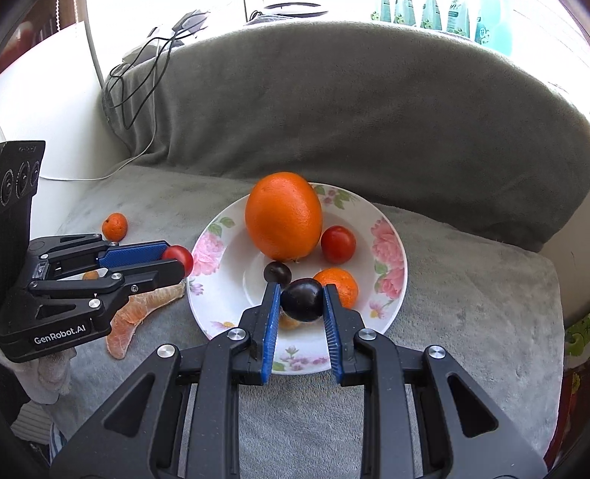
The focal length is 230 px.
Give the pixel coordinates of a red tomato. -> (178, 257)
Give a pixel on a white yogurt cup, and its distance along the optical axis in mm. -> This image doesn't seem to have a white yogurt cup in it.
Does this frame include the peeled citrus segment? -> yes
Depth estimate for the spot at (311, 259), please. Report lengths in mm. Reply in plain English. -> Roughly 209 mm from the viewpoint.
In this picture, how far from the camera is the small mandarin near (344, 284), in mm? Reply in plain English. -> Its depth is about 158 mm.
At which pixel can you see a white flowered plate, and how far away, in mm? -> (387, 295), 157 mm
